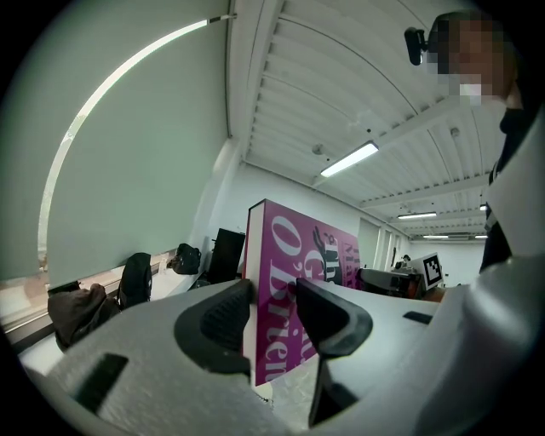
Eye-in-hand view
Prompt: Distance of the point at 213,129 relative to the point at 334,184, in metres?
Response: Roughly 3.028 m

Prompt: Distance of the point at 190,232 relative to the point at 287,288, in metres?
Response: Roughly 1.977 m

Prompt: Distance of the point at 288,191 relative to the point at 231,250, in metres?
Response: Roughly 2.059 m

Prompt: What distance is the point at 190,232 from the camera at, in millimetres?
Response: Roughly 1670 mm

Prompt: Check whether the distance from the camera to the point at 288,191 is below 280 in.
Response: Yes

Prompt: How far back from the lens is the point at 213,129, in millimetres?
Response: Roughly 1302 mm

